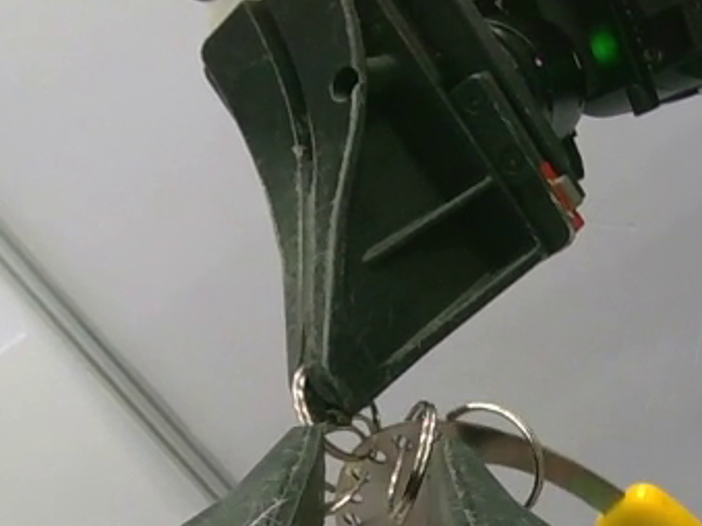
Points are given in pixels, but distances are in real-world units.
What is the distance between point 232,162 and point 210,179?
0.110 ft

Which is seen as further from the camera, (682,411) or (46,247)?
(46,247)

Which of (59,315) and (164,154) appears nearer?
(164,154)

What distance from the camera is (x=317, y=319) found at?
16.5 centimetres

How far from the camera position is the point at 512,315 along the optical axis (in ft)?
2.616

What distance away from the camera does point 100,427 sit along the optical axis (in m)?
0.931

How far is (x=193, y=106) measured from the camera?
2.700 ft

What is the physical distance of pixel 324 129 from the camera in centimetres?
19.8

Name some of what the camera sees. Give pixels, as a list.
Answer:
- keyring (421, 460)

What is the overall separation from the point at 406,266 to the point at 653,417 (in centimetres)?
68.6

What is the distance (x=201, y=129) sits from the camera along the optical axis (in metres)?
0.829

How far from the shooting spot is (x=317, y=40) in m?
0.206

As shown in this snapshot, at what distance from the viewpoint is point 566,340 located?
78.9cm

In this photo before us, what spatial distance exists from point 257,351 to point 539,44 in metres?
0.673

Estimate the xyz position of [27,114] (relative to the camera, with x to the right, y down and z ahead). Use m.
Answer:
(-0.340, -0.154, 0.888)

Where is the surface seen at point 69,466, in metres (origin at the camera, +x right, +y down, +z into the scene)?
(-0.307, 0.223, 0.876)

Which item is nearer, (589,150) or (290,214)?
(290,214)

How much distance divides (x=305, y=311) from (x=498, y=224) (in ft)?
0.208
